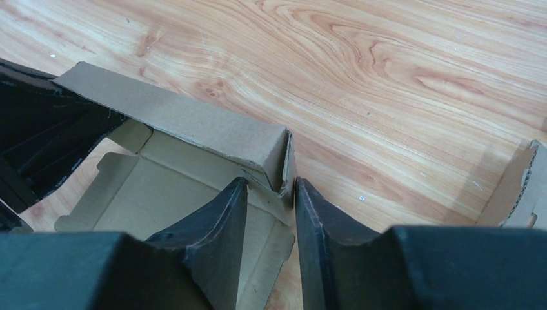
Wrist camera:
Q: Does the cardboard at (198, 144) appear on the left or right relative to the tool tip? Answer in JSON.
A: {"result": "left"}
